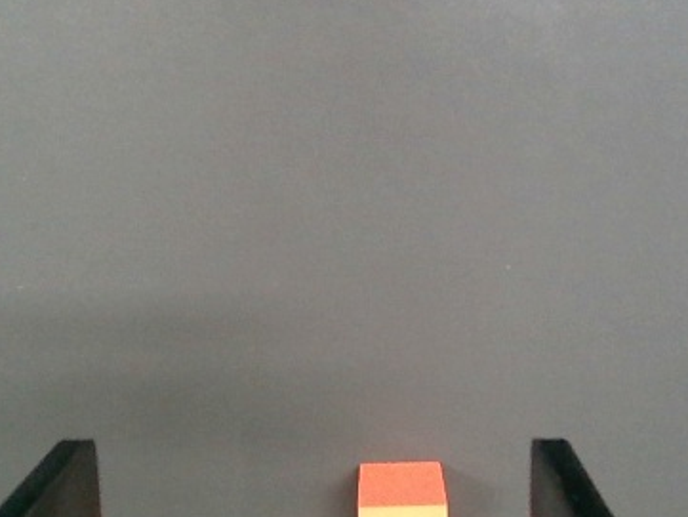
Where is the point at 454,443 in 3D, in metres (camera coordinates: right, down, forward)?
(0.083, 0.137, 0.560)

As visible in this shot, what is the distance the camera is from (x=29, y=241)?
0.54 meters

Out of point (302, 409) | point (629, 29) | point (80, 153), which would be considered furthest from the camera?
point (302, 409)

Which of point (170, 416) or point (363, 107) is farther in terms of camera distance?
point (170, 416)

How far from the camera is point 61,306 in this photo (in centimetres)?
55.1

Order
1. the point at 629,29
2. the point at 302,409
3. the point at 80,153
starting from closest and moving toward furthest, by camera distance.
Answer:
the point at 629,29 → the point at 80,153 → the point at 302,409

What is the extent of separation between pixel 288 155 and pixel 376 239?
0.09 meters

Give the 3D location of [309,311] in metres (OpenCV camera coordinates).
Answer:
(-0.025, 0.038, 0.544)

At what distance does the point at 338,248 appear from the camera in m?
0.53

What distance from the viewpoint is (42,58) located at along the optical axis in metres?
0.51

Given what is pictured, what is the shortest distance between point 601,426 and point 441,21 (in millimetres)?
316

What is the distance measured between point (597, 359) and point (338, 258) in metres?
0.20

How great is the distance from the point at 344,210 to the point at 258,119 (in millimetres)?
88

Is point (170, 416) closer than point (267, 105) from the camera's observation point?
No

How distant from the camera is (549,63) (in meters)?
0.50

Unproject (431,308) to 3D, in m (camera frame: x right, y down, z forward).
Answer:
(0.064, 0.035, 0.539)

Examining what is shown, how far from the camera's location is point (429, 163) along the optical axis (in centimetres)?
51.6

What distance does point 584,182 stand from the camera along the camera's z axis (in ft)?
1.69

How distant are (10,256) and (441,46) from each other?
0.35 m

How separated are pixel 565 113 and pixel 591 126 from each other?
2.1 centimetres

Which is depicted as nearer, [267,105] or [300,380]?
[267,105]

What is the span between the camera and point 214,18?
50.1cm

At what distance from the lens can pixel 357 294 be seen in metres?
0.54
